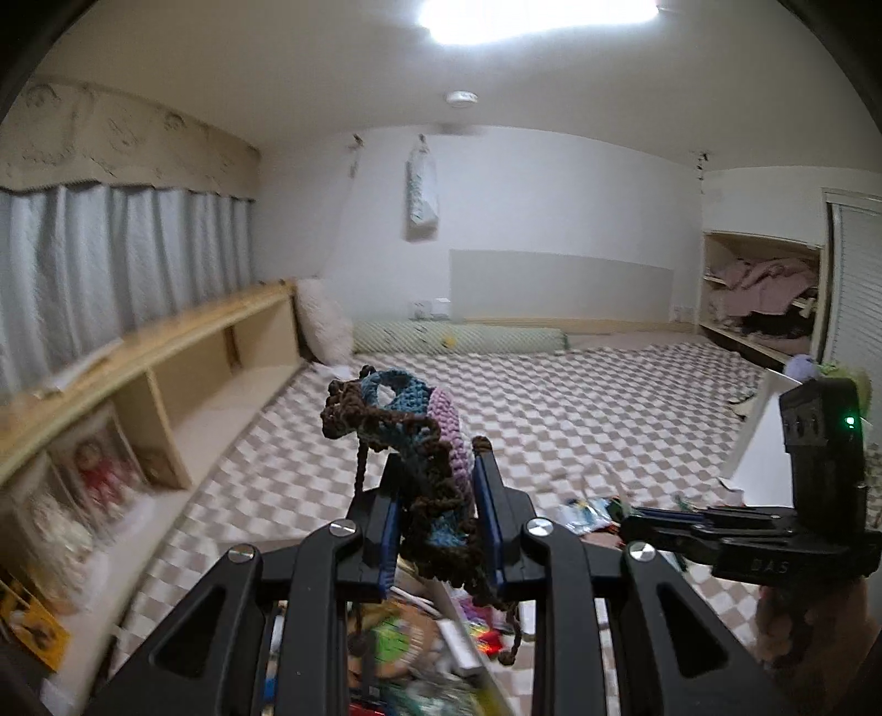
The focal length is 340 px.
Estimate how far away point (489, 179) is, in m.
1.222
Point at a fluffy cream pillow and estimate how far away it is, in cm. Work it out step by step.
Pixel: (326, 326)
Edges: (301, 329), (343, 313)
Size in pixels = √((343 - 301)² + (329 - 313)²) = 45 px
True size ≈ 15.8 cm
Depth = focal length · true size / size in pixels = 340 · 15.8 / 45 = 119.4 cm
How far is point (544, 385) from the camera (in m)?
1.052
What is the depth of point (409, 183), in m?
1.181
